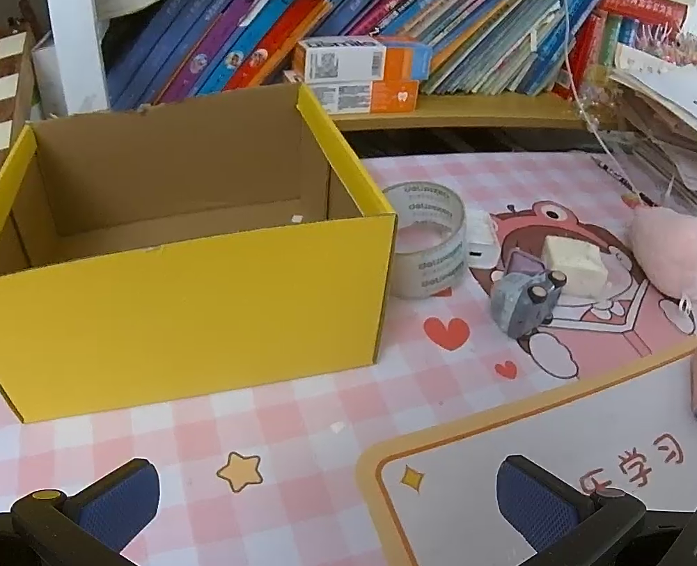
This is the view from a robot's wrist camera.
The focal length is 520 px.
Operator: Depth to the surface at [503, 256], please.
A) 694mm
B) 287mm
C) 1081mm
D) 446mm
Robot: D
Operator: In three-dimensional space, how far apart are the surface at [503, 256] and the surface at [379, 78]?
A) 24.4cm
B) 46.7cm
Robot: A
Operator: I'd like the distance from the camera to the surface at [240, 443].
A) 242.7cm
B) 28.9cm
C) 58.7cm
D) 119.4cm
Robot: B
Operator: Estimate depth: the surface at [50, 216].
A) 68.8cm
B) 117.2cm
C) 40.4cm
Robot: C
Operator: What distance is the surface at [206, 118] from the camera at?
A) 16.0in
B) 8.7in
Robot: A
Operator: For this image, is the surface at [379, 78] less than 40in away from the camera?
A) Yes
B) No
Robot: A
